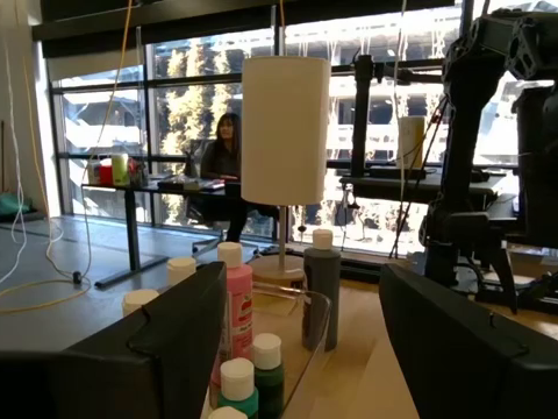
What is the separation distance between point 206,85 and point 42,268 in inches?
86.80

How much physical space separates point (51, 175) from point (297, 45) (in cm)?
329.0

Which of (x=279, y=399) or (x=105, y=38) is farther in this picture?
(x=105, y=38)

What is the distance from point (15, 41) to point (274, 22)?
3.04m

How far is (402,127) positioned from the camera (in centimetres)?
152.6

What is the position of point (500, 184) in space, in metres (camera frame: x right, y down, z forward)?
(0.680, -0.077, 1.172)

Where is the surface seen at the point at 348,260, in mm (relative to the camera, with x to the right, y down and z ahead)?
(151, 111, 831)

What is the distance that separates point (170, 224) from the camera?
162.27 inches

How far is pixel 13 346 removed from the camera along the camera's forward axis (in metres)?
1.94

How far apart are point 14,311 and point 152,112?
7.743 ft

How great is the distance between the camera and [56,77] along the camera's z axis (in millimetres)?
4283

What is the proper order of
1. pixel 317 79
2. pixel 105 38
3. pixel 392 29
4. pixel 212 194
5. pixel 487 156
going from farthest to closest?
pixel 105 38
pixel 392 29
pixel 487 156
pixel 212 194
pixel 317 79

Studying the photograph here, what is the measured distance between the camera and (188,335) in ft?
0.23

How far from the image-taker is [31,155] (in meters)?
4.37

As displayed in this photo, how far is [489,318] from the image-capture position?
7.2 centimetres

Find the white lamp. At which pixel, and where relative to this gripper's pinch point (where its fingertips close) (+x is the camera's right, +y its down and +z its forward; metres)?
[284, 128], offset (0.001, -0.155, 0.520)

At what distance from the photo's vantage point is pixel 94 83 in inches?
161.98

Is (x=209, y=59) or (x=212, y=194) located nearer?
(x=212, y=194)
